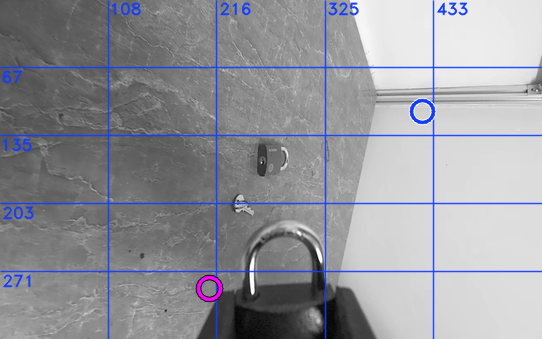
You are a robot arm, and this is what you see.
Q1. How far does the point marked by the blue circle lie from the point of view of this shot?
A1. 77.7 centimetres

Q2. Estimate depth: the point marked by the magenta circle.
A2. 32.3 centimetres

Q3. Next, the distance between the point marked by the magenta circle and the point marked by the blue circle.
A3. 71.6 centimetres

